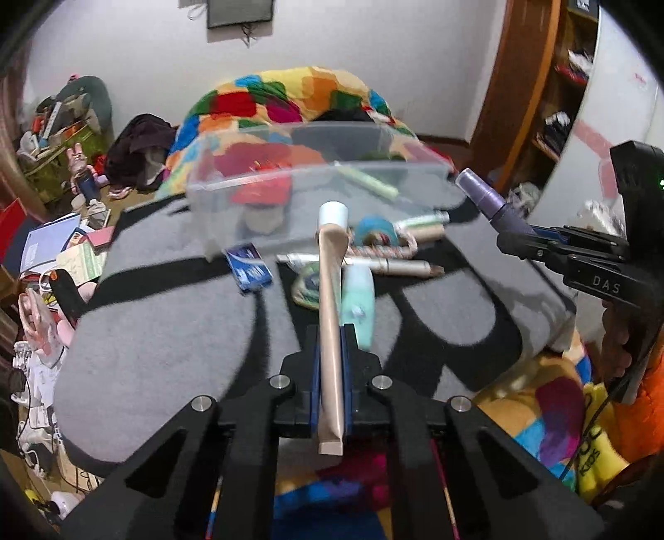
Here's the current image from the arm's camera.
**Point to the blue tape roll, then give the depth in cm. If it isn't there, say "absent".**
(374,229), 20.2 centimetres

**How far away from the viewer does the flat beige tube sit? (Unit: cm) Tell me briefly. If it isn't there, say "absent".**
From the lens, the flat beige tube is about 12.0 centimetres away.

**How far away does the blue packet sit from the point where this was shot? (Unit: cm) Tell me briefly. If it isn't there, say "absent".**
Along the camera's viewing axis, the blue packet is 19.8 centimetres out.

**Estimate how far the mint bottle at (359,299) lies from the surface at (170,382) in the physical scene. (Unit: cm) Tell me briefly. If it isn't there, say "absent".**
The surface at (170,382) and the mint bottle at (359,299) sit about 14.4 centimetres from each other.

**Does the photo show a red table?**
Nope.

